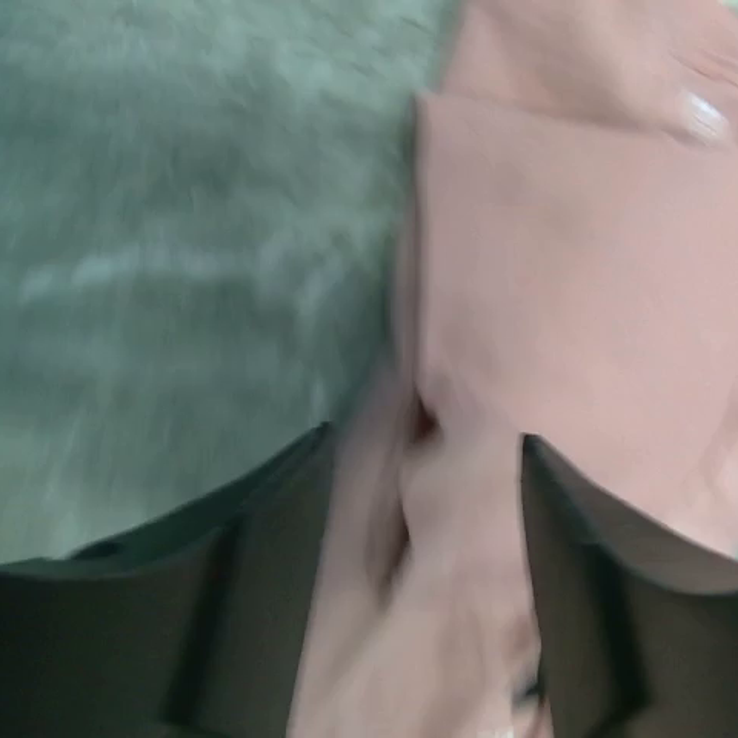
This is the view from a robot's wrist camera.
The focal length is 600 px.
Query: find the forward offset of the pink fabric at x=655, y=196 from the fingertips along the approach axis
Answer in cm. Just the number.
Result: 11.6
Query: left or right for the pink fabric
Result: right
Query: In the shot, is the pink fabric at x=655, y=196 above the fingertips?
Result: yes
